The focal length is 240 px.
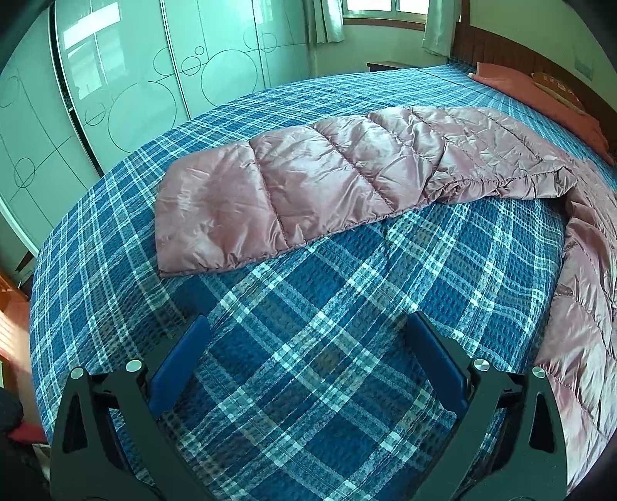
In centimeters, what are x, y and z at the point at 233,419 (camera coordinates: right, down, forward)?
(-3.2, 7.2, 7.8)

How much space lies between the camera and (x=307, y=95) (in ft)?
1.013

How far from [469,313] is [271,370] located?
10.2 cm

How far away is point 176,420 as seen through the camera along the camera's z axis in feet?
0.246

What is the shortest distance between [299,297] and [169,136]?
0.960 ft

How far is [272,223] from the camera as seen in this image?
0.126 meters

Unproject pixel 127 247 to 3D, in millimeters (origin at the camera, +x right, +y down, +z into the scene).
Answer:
(-136, -2, 140)

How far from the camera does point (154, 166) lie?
0.687 ft

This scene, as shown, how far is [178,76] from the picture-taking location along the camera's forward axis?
1.152 meters

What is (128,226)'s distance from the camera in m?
0.154

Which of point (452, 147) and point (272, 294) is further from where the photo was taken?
point (452, 147)

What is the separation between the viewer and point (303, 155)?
0.529ft

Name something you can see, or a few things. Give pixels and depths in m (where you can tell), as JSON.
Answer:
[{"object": "bed", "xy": [309, 347], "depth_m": 0.098}, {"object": "wardrobe doors", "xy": [127, 89]}, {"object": "pink jacket", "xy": [347, 174], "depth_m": 0.147}]

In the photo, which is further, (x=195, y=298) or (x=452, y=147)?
(x=452, y=147)

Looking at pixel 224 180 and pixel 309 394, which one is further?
pixel 224 180

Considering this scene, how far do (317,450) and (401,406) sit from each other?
3.9 cm

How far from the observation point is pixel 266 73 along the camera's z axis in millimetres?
1647

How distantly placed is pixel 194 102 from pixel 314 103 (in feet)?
5.502
